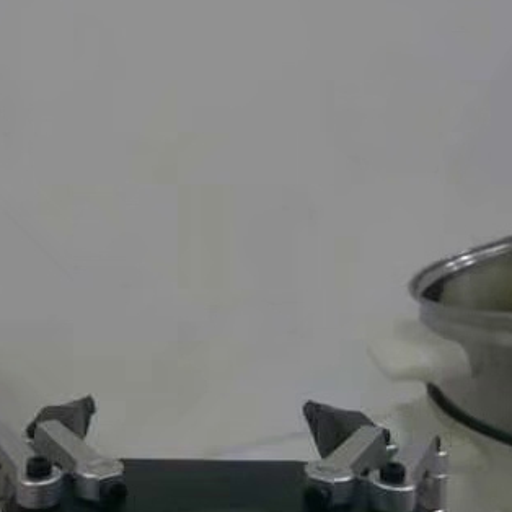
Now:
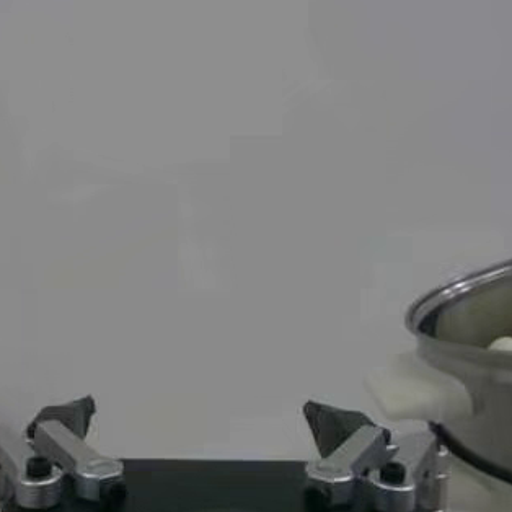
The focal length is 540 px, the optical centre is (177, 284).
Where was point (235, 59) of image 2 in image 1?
[247, 28]
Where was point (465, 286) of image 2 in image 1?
[470, 259]
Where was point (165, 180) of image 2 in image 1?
[172, 148]
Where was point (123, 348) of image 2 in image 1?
[125, 315]
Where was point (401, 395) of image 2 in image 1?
[402, 357]
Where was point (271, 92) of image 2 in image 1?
[282, 63]
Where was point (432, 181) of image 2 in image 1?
[439, 159]
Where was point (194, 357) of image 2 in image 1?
[196, 327]
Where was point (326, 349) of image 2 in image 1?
[327, 323]
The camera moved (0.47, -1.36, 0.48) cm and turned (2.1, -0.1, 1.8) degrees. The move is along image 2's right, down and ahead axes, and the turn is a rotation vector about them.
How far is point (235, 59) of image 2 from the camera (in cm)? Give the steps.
Same point in image 1: (247, 28)
Lens distortion: small
Corrected for the turn = (247, 28) rotated by (-2.1, 0.1, -1.8) degrees = (239, 50)
Shift in y = 50 - 59 = -9 px, too small to triangulate
Depth ≈ 62.2 cm
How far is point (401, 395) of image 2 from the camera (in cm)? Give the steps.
Same point in image 1: (402, 357)
Lens distortion: small
Corrected for the turn = (402, 357) rotated by (-2.1, 0.1, -1.8) degrees = (407, 370)
Shift in y = 370 - 395 = -25 px
Pixels from centre = 370 - 284 = 86 px
Depth = (focal length · move down - pixels from centre · move ahead) / shift = (540 · (-1.36) - 86 · 0.48) / (-25) = (-734.4 - 41.28) / (-25) = -775.68 / (-25) = 31.0 cm
